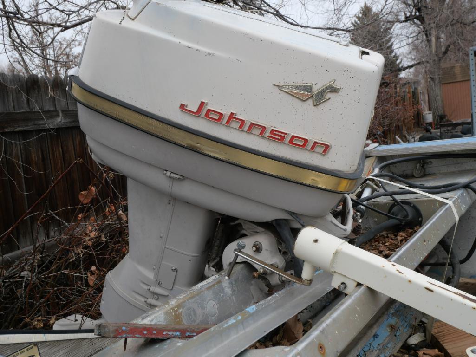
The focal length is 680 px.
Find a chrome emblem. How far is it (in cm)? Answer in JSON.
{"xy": [309, 91], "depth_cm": 137.1}
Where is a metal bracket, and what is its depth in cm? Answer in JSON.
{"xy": [262, 264], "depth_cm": 137.1}
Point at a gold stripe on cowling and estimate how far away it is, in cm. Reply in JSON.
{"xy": [213, 146], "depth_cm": 138.4}
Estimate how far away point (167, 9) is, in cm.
139.9
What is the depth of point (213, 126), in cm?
138.5
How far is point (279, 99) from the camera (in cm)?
137.1
